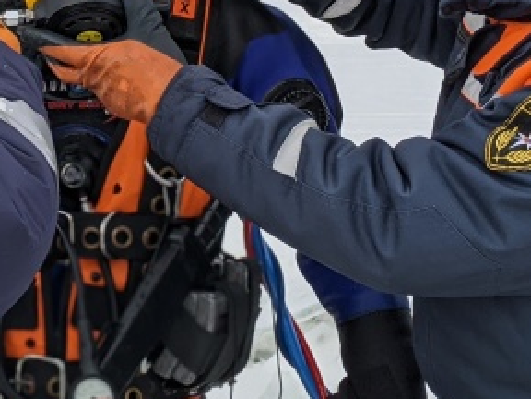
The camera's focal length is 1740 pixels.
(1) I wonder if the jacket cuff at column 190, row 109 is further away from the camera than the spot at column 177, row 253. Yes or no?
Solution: No.
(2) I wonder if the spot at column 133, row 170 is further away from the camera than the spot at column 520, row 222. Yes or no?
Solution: Yes.
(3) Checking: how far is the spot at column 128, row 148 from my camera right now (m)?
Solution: 2.08 metres from the camera.
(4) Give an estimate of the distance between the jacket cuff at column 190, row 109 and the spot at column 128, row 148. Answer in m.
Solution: I'd say 0.33 metres.
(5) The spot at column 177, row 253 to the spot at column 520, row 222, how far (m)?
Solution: Roughly 0.51 metres in a straight line.
